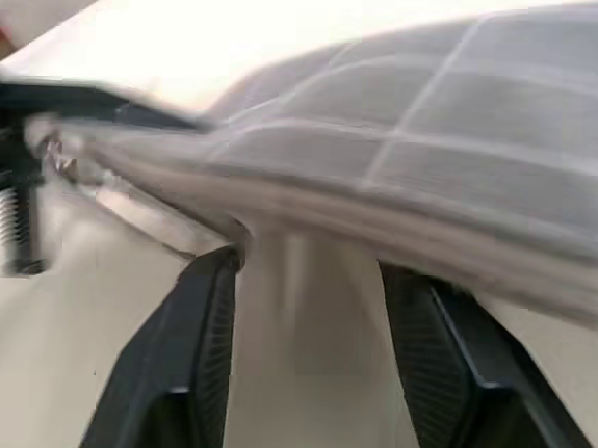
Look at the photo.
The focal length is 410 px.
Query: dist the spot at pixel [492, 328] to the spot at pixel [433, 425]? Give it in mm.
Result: 19
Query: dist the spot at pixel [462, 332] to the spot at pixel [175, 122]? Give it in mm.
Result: 86
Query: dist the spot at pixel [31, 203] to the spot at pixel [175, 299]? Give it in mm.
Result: 103
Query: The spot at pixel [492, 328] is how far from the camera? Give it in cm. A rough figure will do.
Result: 6
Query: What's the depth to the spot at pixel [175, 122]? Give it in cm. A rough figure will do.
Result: 11
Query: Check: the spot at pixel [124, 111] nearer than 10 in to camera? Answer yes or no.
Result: Yes
